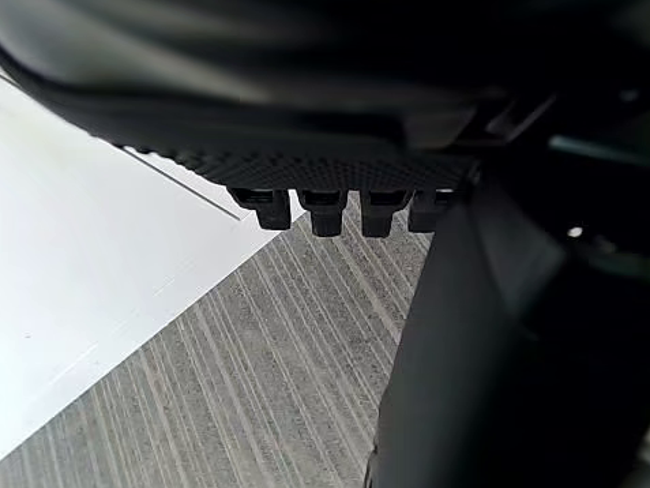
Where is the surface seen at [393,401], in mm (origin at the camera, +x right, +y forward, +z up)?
(13, 70, -29)

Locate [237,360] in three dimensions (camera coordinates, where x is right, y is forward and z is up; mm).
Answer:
(-151, 695, -204)

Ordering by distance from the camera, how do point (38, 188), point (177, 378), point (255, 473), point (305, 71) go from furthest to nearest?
point (177, 378) → point (255, 473) → point (38, 188) → point (305, 71)

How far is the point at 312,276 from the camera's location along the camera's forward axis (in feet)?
2.286

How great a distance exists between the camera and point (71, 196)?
50.8 centimetres

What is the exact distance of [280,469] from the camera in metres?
0.591

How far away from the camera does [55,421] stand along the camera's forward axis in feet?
2.761

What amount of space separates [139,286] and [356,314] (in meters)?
0.367

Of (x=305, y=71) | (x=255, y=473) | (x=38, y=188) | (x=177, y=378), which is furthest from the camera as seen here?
(x=177, y=378)

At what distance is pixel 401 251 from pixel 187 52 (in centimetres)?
61.3

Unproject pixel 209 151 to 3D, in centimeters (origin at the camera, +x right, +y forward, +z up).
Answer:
(-1.7, 6.3, 1.3)

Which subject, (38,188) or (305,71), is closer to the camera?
(305,71)

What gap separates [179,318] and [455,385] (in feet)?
2.648

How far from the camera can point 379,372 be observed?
0.582m

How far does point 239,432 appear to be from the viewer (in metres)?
0.642

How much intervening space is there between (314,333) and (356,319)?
7.6 centimetres

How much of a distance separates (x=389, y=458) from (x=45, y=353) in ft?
2.795

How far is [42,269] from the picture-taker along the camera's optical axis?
576 mm

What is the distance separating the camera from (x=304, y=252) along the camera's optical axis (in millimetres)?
724

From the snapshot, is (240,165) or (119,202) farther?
(119,202)

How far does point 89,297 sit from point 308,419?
1.311 ft

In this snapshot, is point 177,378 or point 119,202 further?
point 177,378

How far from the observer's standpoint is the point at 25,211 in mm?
499
